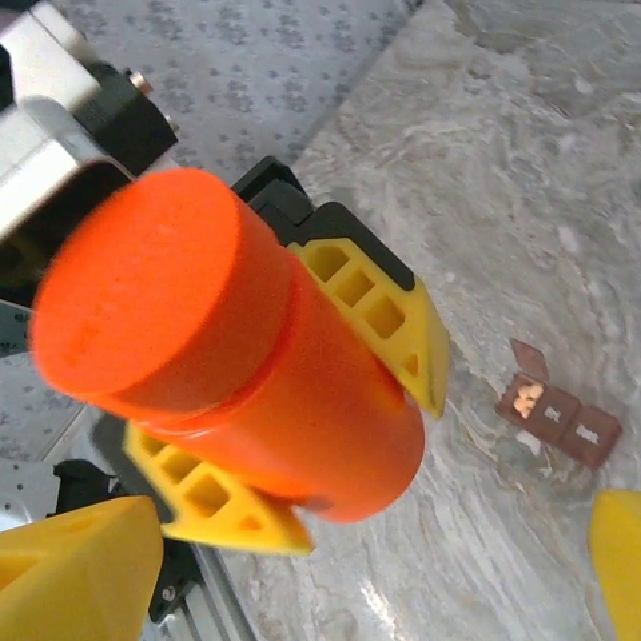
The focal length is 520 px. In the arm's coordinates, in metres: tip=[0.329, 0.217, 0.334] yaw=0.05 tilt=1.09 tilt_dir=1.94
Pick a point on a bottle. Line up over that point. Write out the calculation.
Bottle: at (281, 387)
Where the gripper would land: (640, 603)
Gap right in the picture: about -0.015 m
Gap up in the picture: about 0.025 m
Picture right, in the arm's axes = (cos(yaw), sin(yaw)) = (cos(0.05), sin(0.05)) = (0.999, 0.050)
Picture up, in the arm's axes = (-sin(yaw), cos(yaw)) = (-0.050, 0.999)
Move = gap right * picture right + gap up * picture up = -0.015 * (0.999, 0.050) + 0.025 * (-0.050, 0.999) = (-0.016, 0.024) m
New position = tip + move = (0.329, 0.217) + (-0.016, 0.024) = (0.313, 0.241) m
Length of the move = sqrt((-0.016)^2 + 0.024^2) = 0.029 m
Lined up already (within 0.02 m)? 0.029 >= 0.02, so no
